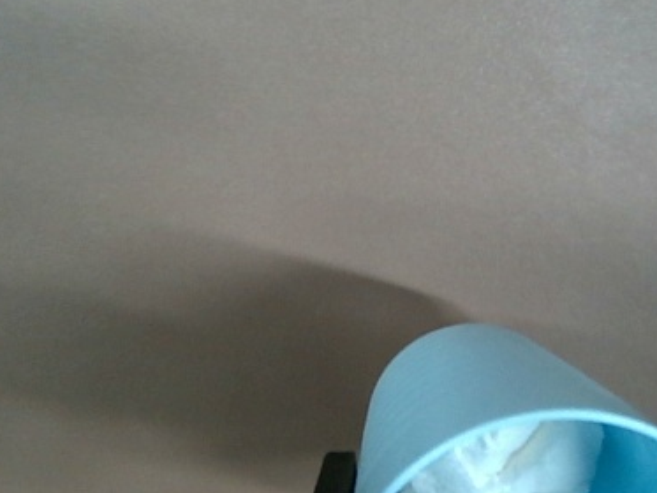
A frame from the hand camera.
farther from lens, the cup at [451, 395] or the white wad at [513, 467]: The white wad
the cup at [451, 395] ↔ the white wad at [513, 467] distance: 2in
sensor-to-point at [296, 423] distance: 9in
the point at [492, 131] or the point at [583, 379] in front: The point at [583, 379]
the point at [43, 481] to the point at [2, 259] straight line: 3in
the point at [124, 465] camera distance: 9in
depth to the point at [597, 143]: 8in
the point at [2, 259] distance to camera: 8in
